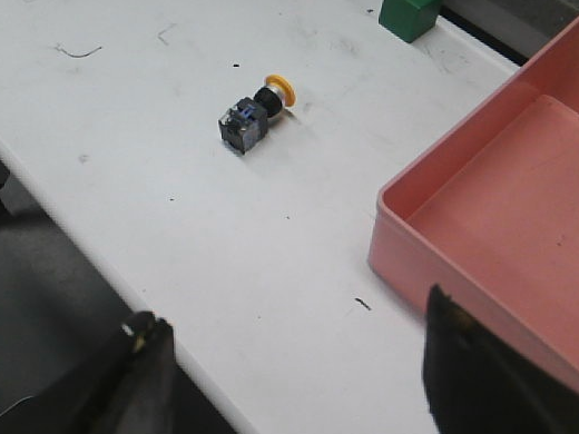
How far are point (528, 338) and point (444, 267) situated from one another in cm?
6.7

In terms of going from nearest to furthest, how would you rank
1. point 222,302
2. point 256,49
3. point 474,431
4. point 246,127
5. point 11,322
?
point 474,431, point 222,302, point 246,127, point 256,49, point 11,322

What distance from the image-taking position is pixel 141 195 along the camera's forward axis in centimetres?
49.2

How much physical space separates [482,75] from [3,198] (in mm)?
1163

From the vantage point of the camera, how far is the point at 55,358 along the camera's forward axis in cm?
114.6

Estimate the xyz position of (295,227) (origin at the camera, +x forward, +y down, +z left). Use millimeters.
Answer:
(488, 9, -5)

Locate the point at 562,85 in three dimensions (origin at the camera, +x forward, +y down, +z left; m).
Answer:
(0.563, -0.135, -0.279)

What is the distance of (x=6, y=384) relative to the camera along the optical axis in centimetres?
111.3

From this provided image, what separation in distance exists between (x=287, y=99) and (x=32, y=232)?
0.98 m

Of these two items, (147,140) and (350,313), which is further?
(147,140)

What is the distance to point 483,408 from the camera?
3.38 inches

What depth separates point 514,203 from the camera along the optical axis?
510mm

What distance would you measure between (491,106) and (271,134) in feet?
0.67

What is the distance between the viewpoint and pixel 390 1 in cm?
59.8

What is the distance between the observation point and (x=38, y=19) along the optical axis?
0.59 meters

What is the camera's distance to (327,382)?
1.382ft

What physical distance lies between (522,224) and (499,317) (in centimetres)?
16.1

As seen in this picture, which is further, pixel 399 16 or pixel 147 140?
pixel 399 16

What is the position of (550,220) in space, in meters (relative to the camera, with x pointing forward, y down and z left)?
(0.503, 0.003, -0.237)

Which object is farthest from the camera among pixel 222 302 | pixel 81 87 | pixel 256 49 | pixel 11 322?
pixel 11 322

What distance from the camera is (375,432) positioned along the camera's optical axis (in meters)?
0.41

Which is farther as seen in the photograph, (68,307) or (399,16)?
(68,307)

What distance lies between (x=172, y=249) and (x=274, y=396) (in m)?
0.15
